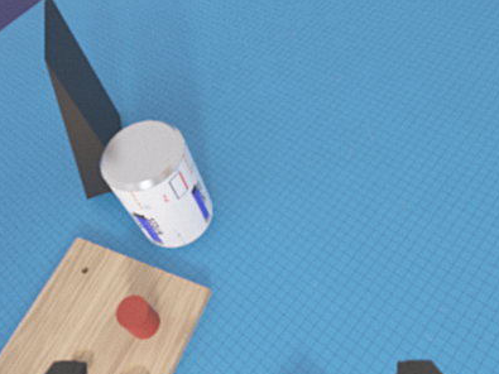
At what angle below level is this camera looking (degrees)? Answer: about 55°
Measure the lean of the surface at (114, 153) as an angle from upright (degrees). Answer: about 89°
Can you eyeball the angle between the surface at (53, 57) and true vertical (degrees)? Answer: about 0°
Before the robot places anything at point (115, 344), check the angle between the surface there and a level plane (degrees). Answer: about 0°
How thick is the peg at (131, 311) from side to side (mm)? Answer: about 28 millimetres
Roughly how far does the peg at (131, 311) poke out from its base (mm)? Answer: about 32 millimetres
